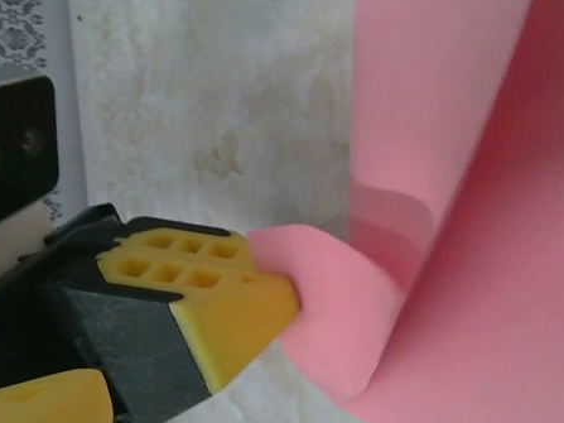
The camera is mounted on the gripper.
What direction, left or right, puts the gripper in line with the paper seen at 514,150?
right
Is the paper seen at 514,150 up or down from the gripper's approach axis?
up
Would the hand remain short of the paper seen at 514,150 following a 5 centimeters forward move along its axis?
yep
